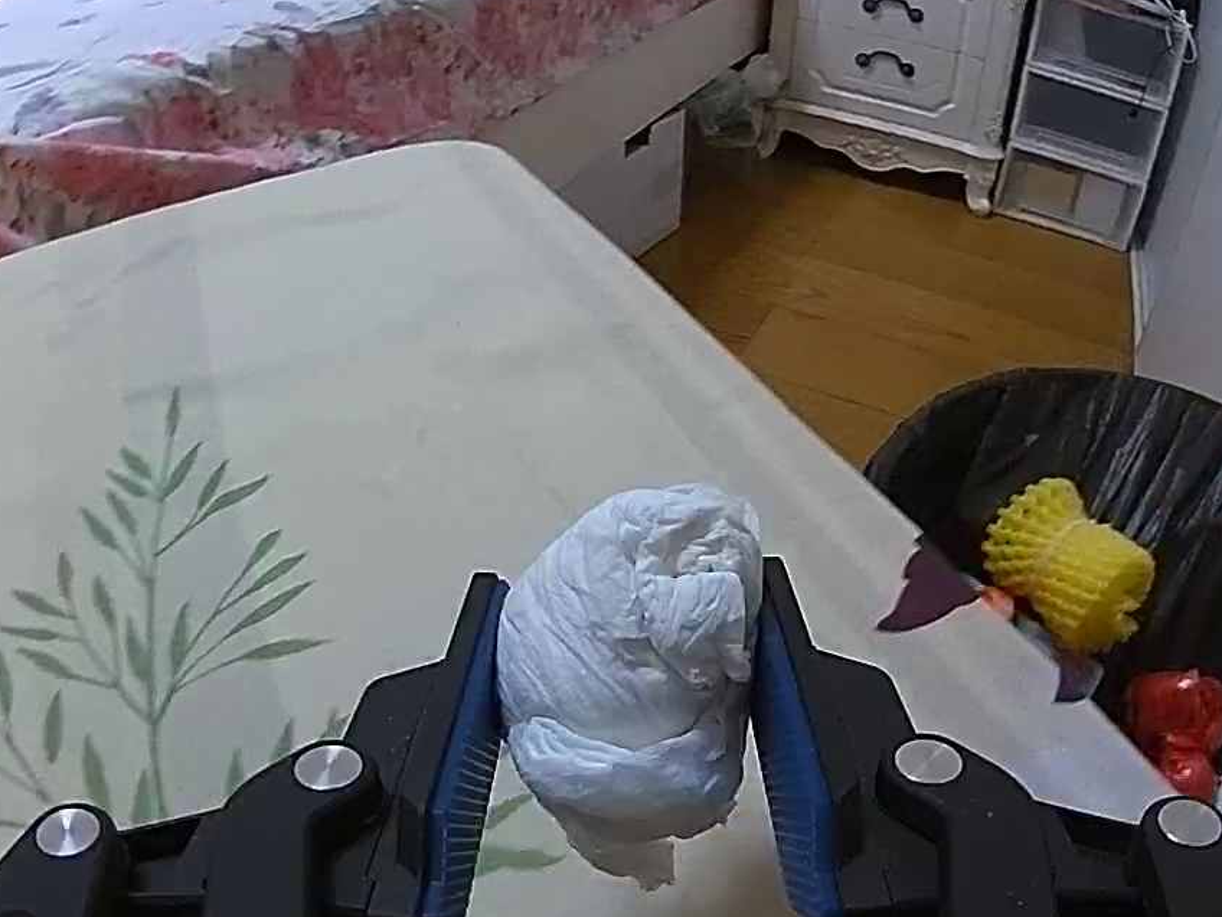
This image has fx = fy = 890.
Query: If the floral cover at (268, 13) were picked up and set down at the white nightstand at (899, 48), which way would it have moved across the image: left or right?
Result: Right
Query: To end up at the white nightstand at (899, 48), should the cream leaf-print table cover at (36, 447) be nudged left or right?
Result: Right
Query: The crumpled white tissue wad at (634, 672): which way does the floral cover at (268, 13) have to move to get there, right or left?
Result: Right
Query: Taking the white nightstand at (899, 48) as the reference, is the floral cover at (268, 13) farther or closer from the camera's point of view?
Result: Closer
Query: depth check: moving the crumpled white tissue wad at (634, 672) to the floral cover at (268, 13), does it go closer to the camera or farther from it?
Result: Farther
